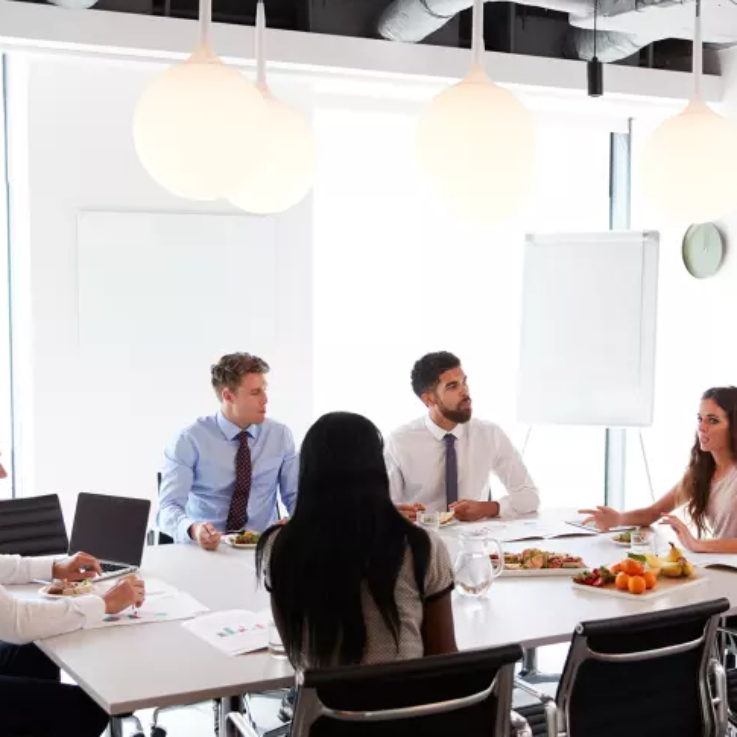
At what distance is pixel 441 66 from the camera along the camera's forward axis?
685 centimetres

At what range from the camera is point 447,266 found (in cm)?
798

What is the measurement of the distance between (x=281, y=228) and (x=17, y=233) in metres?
1.39

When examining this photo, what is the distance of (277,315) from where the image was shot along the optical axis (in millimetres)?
6703

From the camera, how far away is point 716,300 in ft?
25.3

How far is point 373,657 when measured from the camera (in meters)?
2.80

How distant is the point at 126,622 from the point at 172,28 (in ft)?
12.1

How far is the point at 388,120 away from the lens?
7396 millimetres

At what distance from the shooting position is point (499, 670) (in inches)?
105

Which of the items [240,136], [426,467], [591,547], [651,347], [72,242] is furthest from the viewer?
[651,347]

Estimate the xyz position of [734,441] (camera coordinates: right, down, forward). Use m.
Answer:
(1.33, 0.27, 4.51)

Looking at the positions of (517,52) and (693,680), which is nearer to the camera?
(693,680)

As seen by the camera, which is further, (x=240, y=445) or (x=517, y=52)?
(x=517, y=52)

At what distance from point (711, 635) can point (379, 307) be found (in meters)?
4.77

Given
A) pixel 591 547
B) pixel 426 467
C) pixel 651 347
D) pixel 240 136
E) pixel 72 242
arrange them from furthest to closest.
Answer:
pixel 651 347 → pixel 72 242 → pixel 426 467 → pixel 591 547 → pixel 240 136

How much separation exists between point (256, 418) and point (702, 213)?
6.61 ft

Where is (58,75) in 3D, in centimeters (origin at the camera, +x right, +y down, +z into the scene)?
(-152, -144, 605)

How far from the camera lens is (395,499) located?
5099 millimetres

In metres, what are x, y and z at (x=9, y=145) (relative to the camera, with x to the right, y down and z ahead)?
(-1.83, -1.14, 6.28)

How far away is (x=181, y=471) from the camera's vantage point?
481 cm

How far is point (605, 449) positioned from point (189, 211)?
11.8 feet

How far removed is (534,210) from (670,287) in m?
1.03

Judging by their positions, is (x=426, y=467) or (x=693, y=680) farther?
(x=426, y=467)
